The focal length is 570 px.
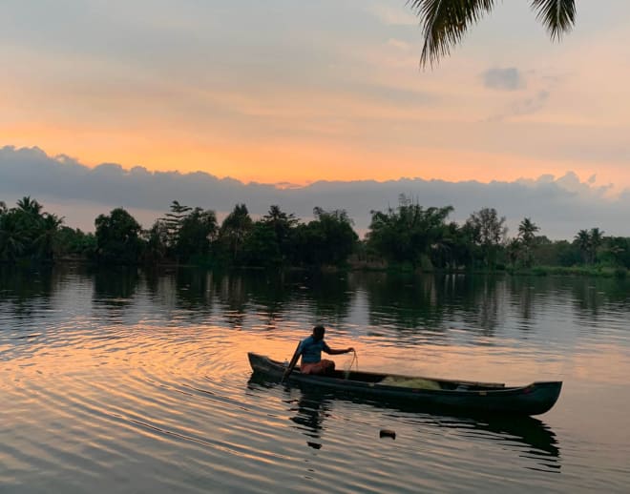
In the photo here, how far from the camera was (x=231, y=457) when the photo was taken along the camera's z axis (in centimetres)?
1048

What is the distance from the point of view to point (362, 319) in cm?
3481

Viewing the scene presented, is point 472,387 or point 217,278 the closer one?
point 472,387

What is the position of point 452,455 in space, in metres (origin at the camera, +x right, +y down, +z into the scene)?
(2.69, 4.07, 11.14)

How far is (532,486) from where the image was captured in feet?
32.0

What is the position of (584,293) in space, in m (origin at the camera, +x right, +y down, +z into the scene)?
(31.47, 5.40, 66.62)

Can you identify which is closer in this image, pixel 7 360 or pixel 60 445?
pixel 60 445

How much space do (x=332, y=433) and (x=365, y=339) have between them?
47.6 ft

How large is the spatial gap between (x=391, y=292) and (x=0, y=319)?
130 ft

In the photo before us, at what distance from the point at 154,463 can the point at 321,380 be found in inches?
252

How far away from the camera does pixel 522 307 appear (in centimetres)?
4625

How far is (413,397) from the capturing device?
558 inches

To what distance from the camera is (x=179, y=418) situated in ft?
42.0

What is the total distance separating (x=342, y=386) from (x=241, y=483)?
6352mm

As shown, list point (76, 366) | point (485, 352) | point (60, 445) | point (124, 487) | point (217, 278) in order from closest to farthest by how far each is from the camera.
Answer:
point (124, 487), point (60, 445), point (76, 366), point (485, 352), point (217, 278)

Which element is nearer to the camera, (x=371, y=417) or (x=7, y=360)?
(x=371, y=417)

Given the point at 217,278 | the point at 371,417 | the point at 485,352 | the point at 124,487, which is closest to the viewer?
the point at 124,487

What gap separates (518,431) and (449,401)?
5.61ft

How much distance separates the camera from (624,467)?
426 inches

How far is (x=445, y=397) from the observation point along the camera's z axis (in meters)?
13.8

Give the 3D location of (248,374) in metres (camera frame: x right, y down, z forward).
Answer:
(-2.08, 3.99, 17.89)

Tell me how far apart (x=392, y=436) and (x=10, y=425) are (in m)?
7.96

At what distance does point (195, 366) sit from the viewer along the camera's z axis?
18672 millimetres
